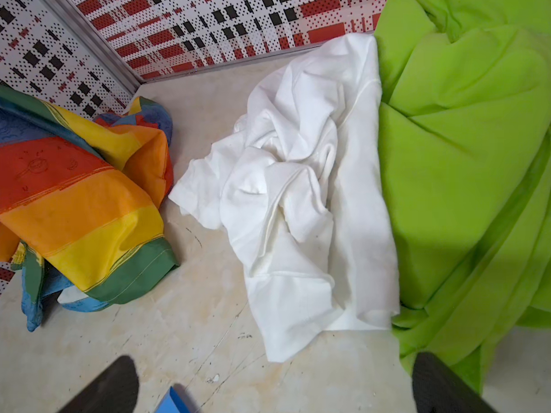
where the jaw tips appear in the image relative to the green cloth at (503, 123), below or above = below
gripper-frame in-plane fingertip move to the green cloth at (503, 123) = 0.137 meters right / 0.045 meters up
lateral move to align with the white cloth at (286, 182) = 0.011 meters right
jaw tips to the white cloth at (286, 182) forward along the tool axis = 0.156 meters
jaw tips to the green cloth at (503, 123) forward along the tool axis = 0.117 meters
